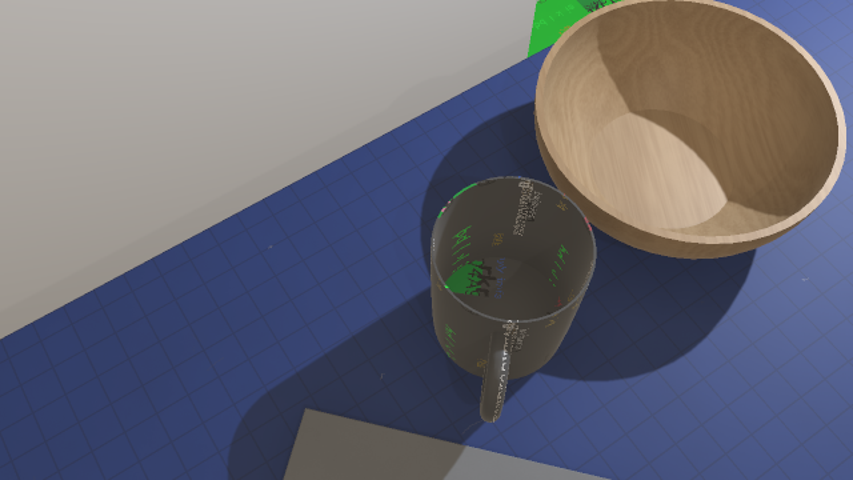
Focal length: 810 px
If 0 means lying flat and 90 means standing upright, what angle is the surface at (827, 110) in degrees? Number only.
85
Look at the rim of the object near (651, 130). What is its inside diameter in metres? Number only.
0.161
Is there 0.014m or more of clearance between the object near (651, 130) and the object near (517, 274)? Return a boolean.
True
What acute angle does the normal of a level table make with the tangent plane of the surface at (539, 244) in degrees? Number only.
2
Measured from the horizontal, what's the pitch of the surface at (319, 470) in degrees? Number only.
0
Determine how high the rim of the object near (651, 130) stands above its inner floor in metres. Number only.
0.058
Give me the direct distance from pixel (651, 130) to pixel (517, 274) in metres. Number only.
0.135
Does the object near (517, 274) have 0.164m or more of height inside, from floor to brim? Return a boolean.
False
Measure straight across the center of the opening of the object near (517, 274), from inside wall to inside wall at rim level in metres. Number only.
0.075
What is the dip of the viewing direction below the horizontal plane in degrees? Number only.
62
